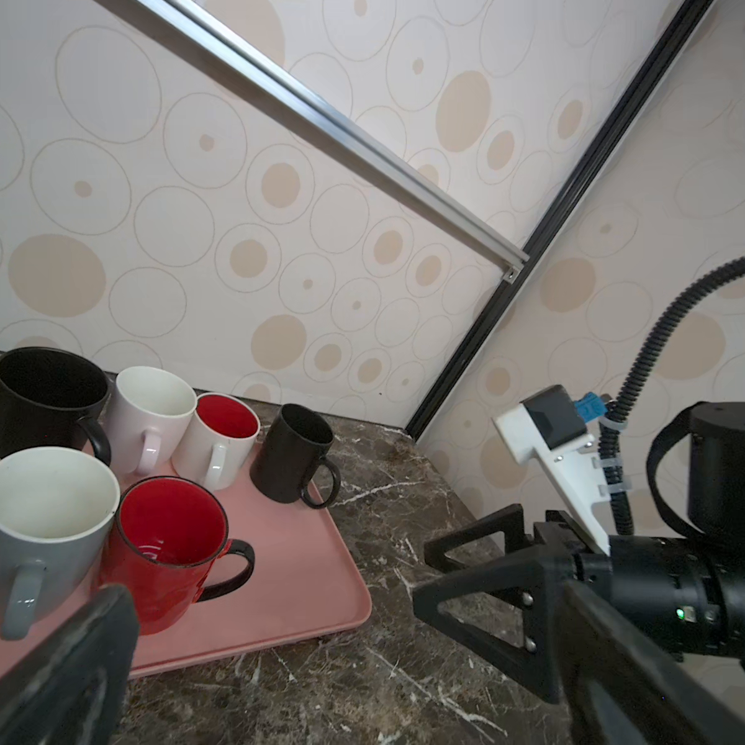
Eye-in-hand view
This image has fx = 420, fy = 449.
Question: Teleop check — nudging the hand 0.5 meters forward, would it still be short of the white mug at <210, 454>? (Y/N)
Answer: N

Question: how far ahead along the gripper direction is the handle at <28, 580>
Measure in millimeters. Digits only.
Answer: 104

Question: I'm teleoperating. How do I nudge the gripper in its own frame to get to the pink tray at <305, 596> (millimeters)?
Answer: 37 left, 317 down, 236 forward

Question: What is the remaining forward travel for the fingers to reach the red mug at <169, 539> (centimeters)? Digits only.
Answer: 21.4

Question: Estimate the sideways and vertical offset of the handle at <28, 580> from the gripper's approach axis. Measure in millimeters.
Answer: 182 left, 124 down

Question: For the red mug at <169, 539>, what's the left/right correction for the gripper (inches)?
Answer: 6.2 left

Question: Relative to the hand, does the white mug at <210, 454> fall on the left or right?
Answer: left

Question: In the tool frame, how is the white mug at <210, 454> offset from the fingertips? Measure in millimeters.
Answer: 144 left, 200 down, 315 forward

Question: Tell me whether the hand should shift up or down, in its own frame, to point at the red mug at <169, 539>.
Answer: down

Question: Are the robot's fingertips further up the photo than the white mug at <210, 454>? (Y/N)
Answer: N

